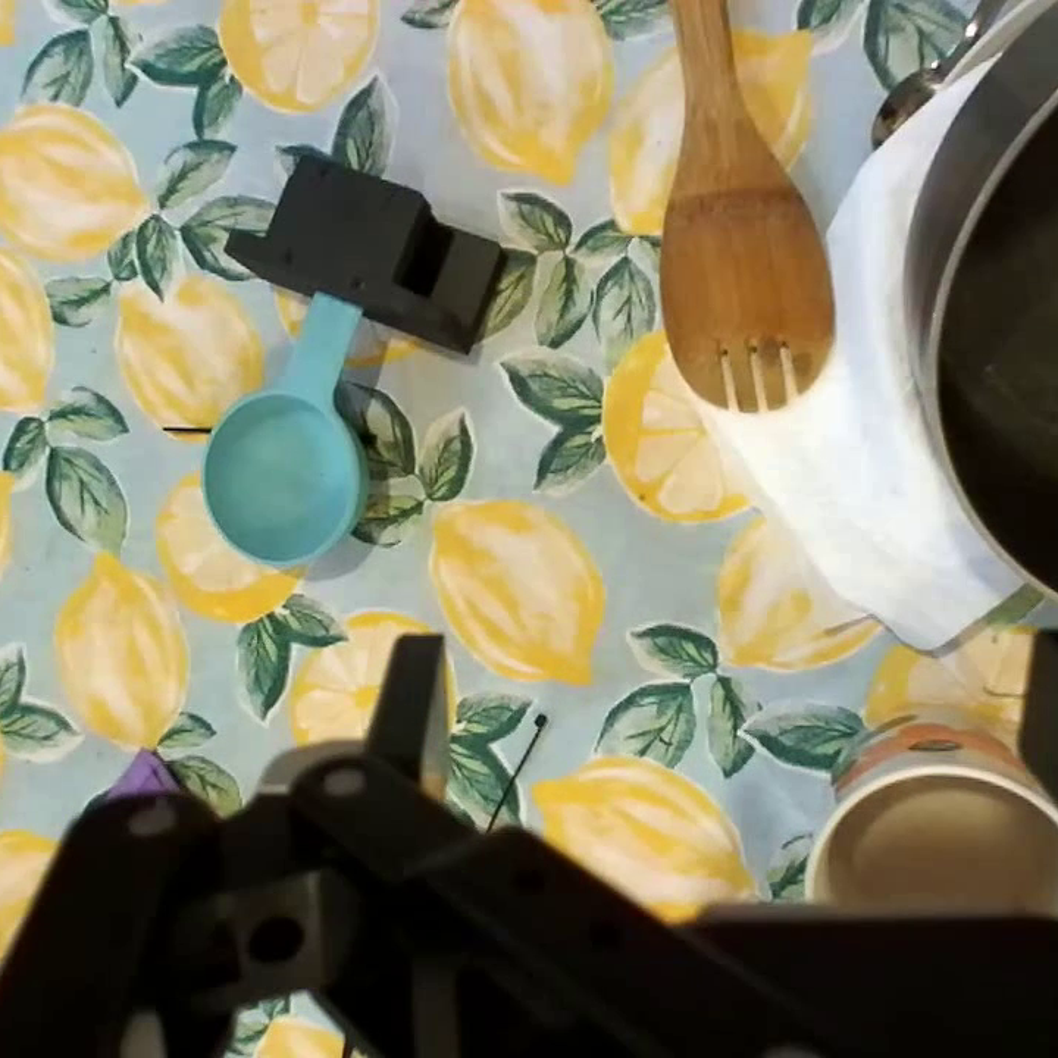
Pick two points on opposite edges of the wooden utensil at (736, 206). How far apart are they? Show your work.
Physical size ≈ 5.1 cm
Opposite edges: (667, 206), (805, 206)
Apparent size = 805 - 667 = 138 px
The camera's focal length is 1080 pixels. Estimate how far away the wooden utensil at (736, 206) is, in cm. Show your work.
Distance from the camera = focal length * physical size / apparent size = 1080 * 5.1 / 138 = 39.9 cm
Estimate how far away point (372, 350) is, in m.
0.462
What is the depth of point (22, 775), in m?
0.527
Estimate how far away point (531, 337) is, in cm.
44.0
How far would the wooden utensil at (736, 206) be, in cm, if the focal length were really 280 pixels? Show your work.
Distance from the camera = focal length * physical size / apparent size = 280 * 5.1 / 138 = 10.3 cm
